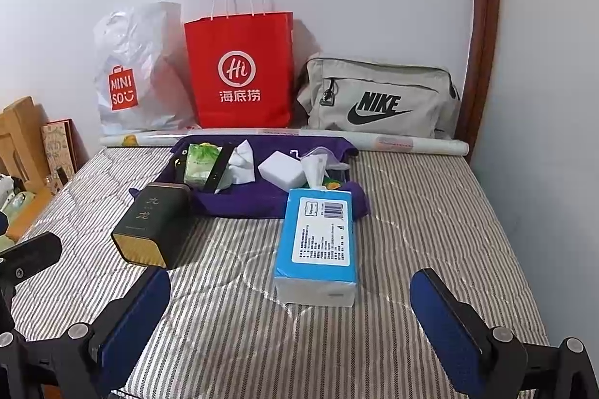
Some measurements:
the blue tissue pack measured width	3 inches.
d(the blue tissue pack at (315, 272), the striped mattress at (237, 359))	5 inches.
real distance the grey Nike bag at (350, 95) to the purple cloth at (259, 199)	13 inches.
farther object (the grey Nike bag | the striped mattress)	The grey Nike bag.
